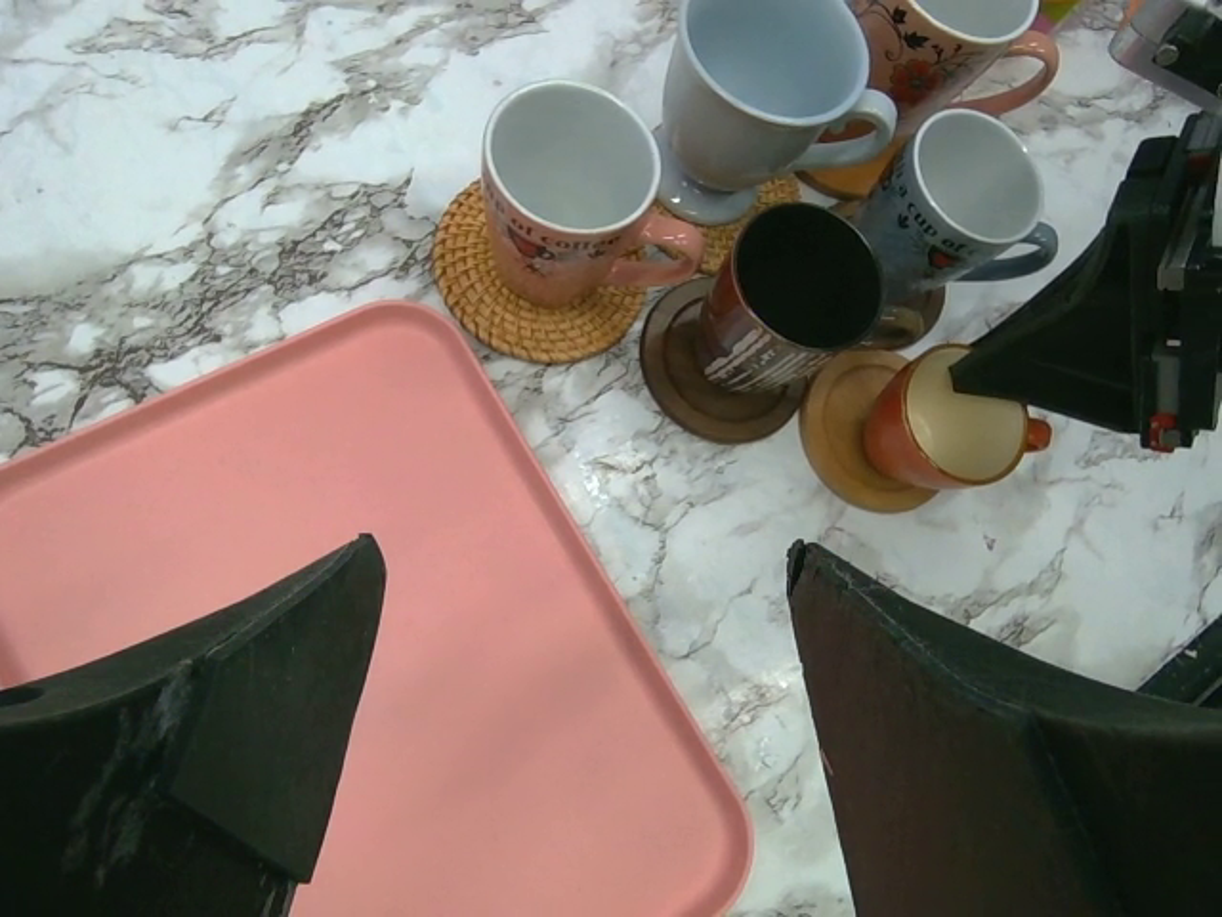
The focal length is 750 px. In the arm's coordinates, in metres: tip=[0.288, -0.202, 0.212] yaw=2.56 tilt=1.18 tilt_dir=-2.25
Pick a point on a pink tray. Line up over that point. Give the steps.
Pink tray: at (531, 774)
Spot straight below the gripper: (504, 635)
Gap right in the picture ≈ 0.014 m
Gap up in the picture ≈ -0.058 m
Picture right, in the arm's axes = (cos(yaw), sin(yaw)) = (cos(2.56), sin(2.56)) = (-0.836, 0.549)
Picture up, in the arm's axes = (-sin(yaw), cos(yaw)) = (-0.549, -0.836)
Move = gap right × picture right + gap up × picture up = 0.014 × (-0.836, 0.549) + (-0.058) × (-0.549, -0.836) = (0.020, 0.056) m
New position = tip + move = (0.288, -0.202) + (0.020, 0.056) = (0.308, -0.146) m
Distance to move = √(0.020² + 0.056²) = 0.059 m
Lined up already (within 0.02 m)? 0.059 ≥ 0.02, so no
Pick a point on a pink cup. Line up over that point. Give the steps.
Pink cup: at (569, 157)
Spot straight below the gripper: (504, 635)
Gap right in the picture ≈ 0.013 m
Gap up in the picture ≈ 0.191 m
Picture right, in the arm's axes = (cos(yaw), sin(yaw)) = (cos(2.56), sin(2.56)) = (-0.836, 0.549)
Picture up, in the arm's axes = (-sin(yaw), cos(yaw)) = (-0.549, -0.836)
Move = gap right × picture right + gap up × picture up = 0.013 × (-0.836, 0.549) + 0.191 × (-0.549, -0.836) = (-0.116, -0.153) m
New position = tip + move = (0.288, -0.202) + (-0.116, -0.153) = (0.172, -0.355) m
Distance to move = √((-0.116)² + (-0.153)²) = 0.192 m
Lined up already (within 0.02 m)? 0.192 ≥ 0.02, so no
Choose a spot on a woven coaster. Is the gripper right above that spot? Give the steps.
Woven coaster: at (531, 333)
Spot straight below the gripper: (504, 635)
Gap right in the picture ≈ 0.006 m
Gap up in the picture ≈ 0.142 m
Picture right, in the arm's axes = (cos(yaw), sin(yaw)) = (cos(2.56), sin(2.56)) = (-0.836, 0.549)
Picture up, in the arm's axes = (-sin(yaw), cos(yaw)) = (-0.549, -0.836)
Move = gap right × picture right + gap up × picture up = 0.006 × (-0.836, 0.549) + 0.142 × (-0.549, -0.836) = (-0.083, -0.115) m
New position = tip + move = (0.288, -0.202) + (-0.083, -0.115) = (0.205, -0.317) m
Distance to move = √((-0.083)² + (-0.115)²) = 0.142 m
Lined up (within 0.02 m)? 0.142 ≥ 0.02, so no
